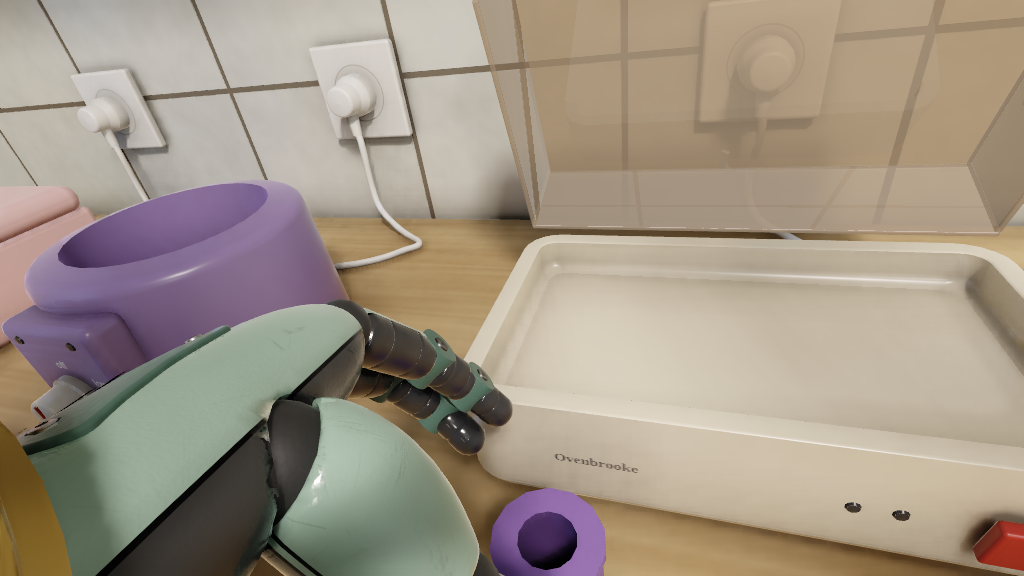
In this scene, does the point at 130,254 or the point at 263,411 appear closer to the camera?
the point at 263,411

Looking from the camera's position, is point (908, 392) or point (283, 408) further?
point (908, 392)

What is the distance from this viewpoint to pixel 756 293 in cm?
28.2

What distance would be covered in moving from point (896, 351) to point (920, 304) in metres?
0.04

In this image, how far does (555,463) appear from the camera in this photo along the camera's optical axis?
223 mm

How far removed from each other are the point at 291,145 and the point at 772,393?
50.9 centimetres

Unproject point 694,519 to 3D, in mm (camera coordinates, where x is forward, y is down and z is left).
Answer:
(219, 101, -79)

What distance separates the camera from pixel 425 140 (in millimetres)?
485

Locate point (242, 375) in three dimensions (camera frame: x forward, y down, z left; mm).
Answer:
(72, 13, 39)

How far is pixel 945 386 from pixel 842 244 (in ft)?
0.30

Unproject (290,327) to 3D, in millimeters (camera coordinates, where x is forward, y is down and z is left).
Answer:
(91, 7, 40)

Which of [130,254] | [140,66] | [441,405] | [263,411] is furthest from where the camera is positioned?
[140,66]

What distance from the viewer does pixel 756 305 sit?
273 millimetres

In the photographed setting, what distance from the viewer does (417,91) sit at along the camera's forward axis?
460 millimetres

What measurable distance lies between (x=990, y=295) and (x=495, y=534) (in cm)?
26.6

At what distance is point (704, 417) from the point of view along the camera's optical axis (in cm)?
18.9

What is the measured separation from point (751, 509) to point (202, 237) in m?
0.40

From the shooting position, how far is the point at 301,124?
516 mm

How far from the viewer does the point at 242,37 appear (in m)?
0.48

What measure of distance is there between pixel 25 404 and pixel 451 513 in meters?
0.43

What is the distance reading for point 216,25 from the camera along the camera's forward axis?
482mm

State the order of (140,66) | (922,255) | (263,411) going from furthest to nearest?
(140,66)
(922,255)
(263,411)

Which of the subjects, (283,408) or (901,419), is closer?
(283,408)
